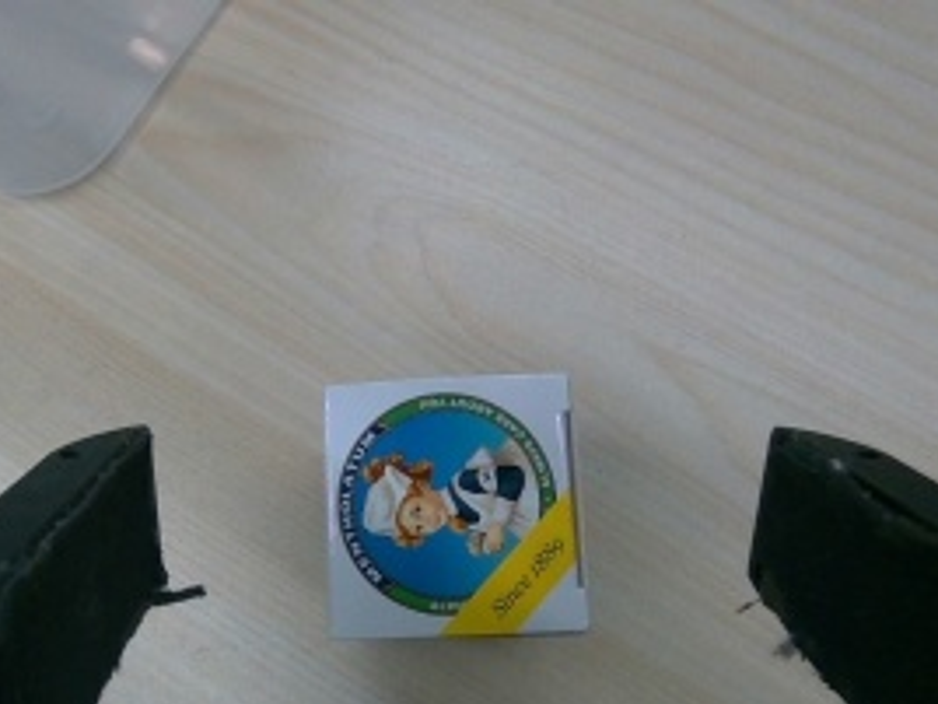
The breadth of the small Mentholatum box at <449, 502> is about 42 mm.
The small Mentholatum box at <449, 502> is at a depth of 130 mm.
